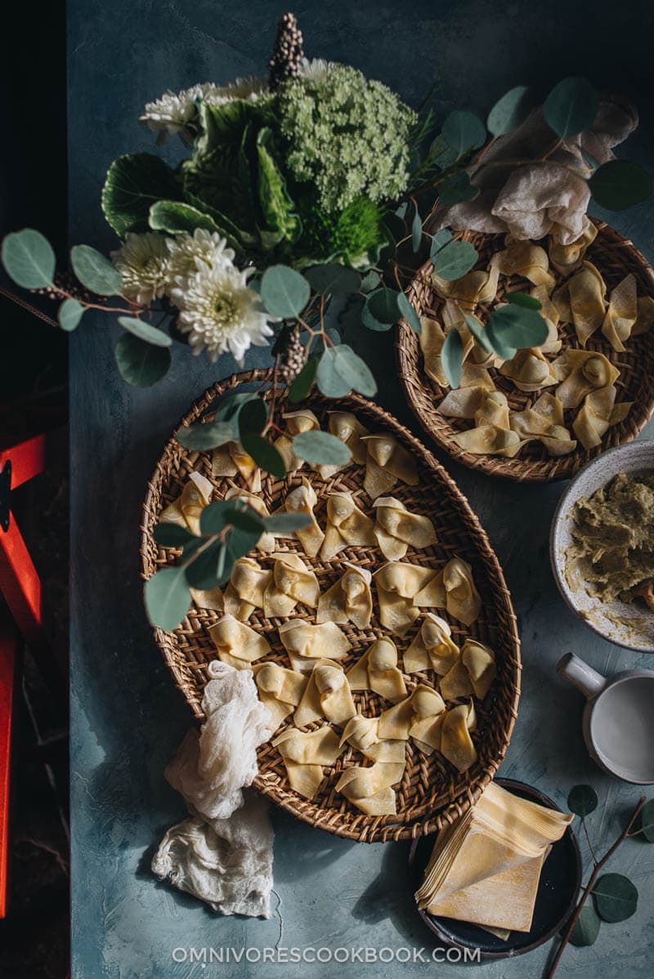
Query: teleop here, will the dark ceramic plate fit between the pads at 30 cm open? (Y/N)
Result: Y
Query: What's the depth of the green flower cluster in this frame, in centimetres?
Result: 68.8 cm
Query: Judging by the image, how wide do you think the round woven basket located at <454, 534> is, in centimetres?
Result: 26.1 cm
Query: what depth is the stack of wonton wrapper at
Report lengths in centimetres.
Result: 89.3 cm
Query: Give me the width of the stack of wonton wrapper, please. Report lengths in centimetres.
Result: 9.0 cm
